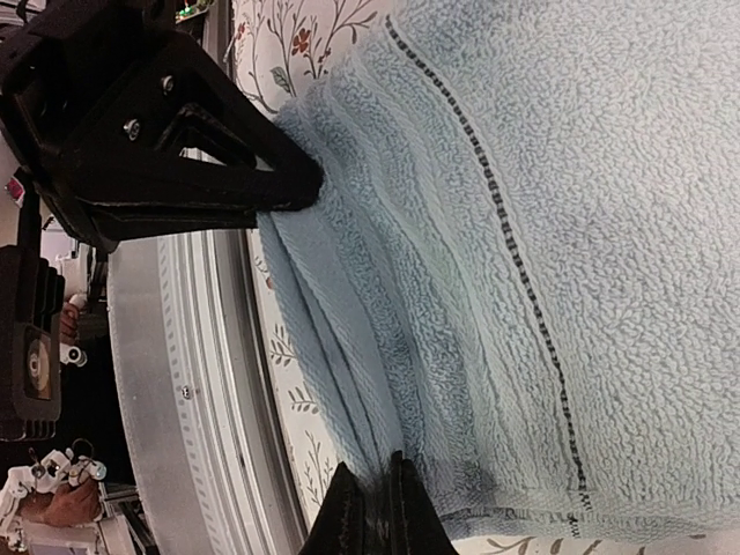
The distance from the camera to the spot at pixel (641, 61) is 64 mm.
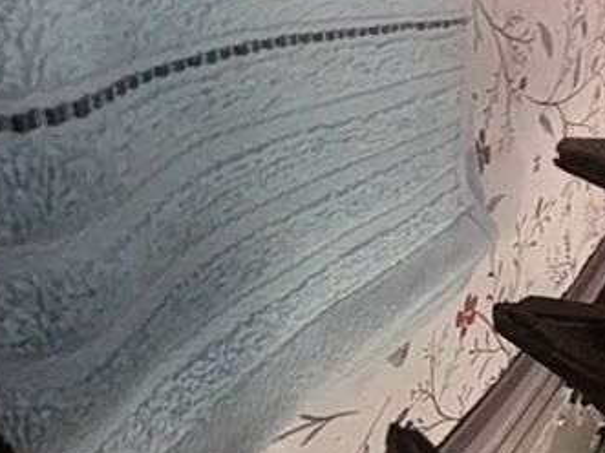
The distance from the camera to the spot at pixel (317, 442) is 173 mm.
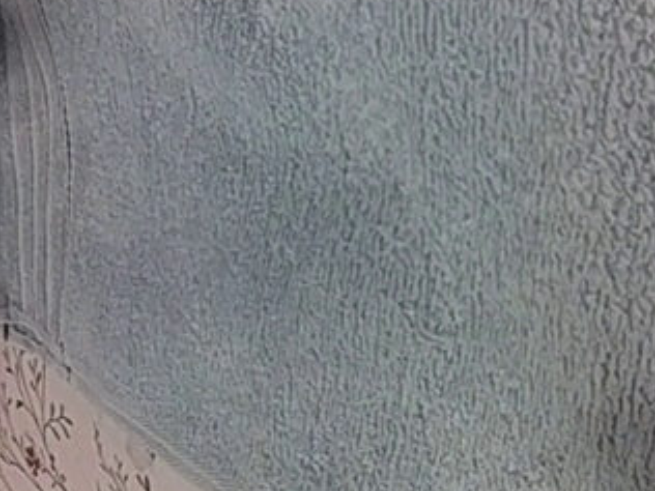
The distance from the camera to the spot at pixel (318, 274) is 149 mm.
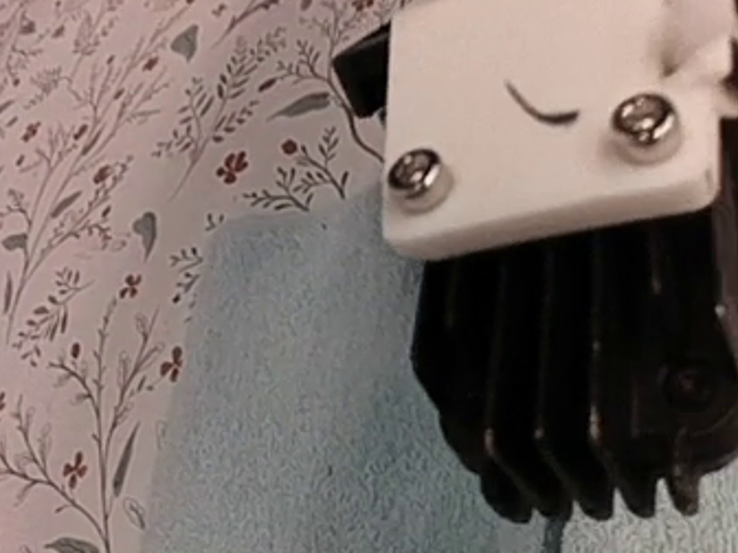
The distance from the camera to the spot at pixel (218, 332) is 265 mm.
